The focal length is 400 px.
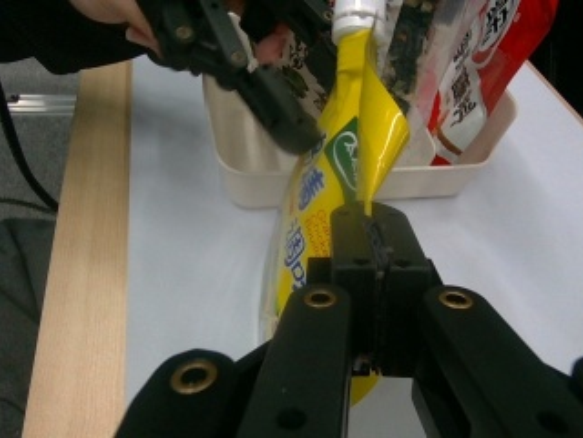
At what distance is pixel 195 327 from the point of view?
26.5 cm

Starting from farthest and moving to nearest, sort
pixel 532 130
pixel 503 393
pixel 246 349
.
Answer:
pixel 532 130, pixel 246 349, pixel 503 393

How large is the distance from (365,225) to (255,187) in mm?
199

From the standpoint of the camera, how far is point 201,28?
0.166 meters

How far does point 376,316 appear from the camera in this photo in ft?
0.264

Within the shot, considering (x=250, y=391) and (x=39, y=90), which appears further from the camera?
(x=39, y=90)

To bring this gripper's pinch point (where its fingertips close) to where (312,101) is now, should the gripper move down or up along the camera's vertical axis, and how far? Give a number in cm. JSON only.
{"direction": "up", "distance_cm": 9.4}

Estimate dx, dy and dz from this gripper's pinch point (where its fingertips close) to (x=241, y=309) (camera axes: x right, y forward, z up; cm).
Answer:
(-5.2, 16.2, -5.5)

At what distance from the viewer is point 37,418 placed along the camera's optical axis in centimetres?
24.6

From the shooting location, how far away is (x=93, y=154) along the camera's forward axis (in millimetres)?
369

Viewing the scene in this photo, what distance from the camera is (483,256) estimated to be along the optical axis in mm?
314

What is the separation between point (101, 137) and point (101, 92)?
6.9 centimetres

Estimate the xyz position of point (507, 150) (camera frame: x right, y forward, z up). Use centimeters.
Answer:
(22.8, 39.8, 7.2)

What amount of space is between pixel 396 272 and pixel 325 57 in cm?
15.6

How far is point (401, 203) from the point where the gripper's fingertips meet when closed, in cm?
24.1

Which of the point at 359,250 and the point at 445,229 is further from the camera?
the point at 445,229

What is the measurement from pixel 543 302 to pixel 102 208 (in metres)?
0.359

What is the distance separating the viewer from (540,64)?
4.384 ft

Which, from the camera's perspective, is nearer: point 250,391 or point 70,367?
point 250,391

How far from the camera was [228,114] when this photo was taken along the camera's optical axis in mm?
365

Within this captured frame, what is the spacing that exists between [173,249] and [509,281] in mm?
261

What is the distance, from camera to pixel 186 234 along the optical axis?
1.005 feet

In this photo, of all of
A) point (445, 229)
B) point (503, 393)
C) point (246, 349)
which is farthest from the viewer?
point (445, 229)

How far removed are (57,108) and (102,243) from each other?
3.913 ft

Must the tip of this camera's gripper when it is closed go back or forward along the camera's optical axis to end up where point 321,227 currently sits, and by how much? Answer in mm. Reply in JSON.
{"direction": "forward", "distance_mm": 22}

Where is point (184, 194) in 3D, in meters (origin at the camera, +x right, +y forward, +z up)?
(-0.085, 0.328, 0.020)

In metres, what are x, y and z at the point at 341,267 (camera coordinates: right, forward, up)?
(0.010, 0.078, -0.010)
